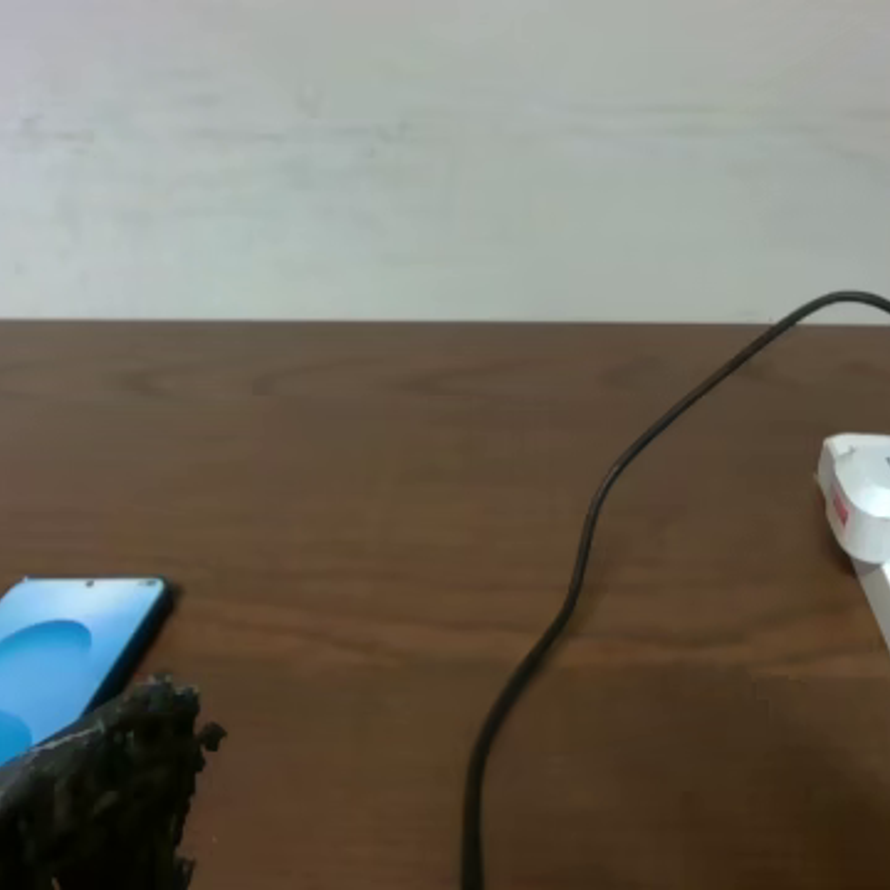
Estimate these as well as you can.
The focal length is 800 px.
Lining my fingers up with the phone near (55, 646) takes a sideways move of 21 cm to the left.
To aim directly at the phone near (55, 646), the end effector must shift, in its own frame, down.
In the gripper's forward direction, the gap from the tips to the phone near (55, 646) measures 19 cm.
